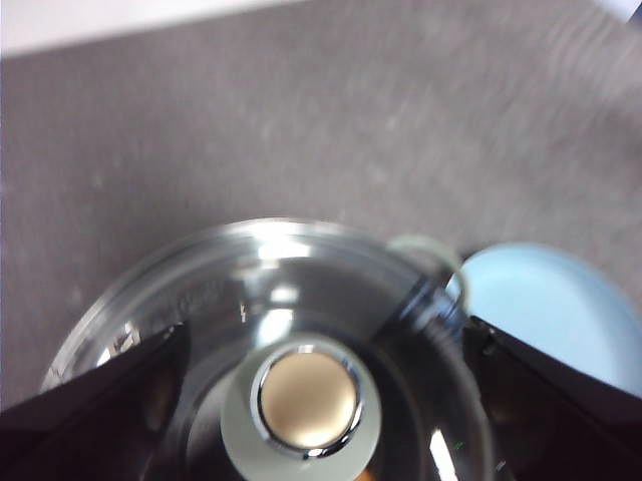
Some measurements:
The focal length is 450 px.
<question>In gripper coordinates, how is the pale green knob offset from the fingertips? A rough figure will do.</question>
<answer>Move the gripper 1 centimetre to the left, 6 centimetres down and 4 centimetres forward.</answer>
